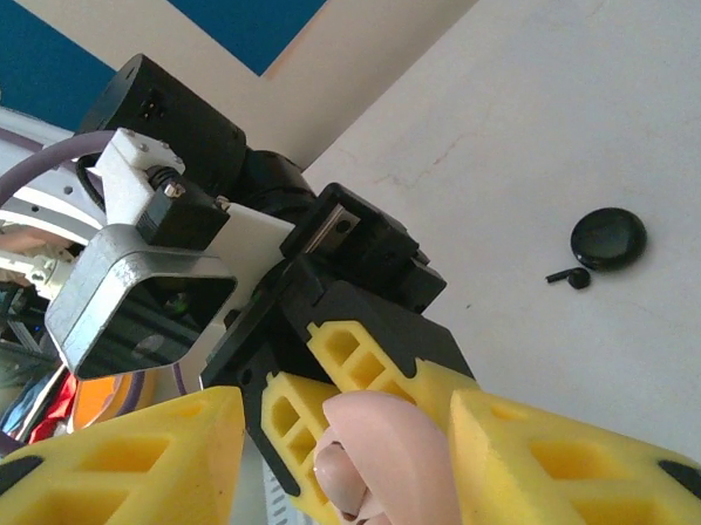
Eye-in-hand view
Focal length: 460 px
Operator: how far ahead along the gripper direction is the round black disc @ [610, 239]
Robot: 225 mm
Operator: Depth estimate for the black earbud @ [570, 277], please.
Robot: 343 mm
Operator: Which way is the black earbud @ [570, 277] from the fingertips, left or right, and how far?
Robot: 169 mm right
